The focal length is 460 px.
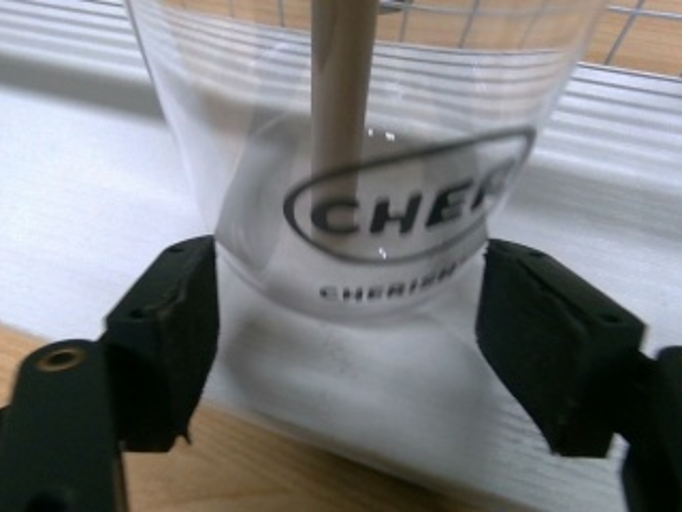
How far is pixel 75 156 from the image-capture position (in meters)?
0.144

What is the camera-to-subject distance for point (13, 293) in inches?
4.61

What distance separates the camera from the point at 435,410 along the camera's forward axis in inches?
4.08

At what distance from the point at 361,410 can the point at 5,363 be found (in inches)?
3.95

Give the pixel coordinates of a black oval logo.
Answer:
(408,214)

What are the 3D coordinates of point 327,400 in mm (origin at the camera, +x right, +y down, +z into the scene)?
(-3, 32, 104)

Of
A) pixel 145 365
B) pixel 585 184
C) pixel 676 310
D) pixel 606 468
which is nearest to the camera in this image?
pixel 145 365

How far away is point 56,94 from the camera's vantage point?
0.528 ft

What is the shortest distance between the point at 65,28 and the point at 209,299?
0.550ft

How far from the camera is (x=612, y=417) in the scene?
71 mm

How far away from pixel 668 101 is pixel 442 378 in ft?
0.430

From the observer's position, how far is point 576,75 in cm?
16.9

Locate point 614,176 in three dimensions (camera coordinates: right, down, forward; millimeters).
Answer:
(82, -24, 143)

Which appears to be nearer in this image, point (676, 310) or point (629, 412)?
point (629, 412)

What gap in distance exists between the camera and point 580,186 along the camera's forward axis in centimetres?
14.0

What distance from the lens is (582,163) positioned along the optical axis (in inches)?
5.75

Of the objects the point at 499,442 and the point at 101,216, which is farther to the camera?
the point at 101,216
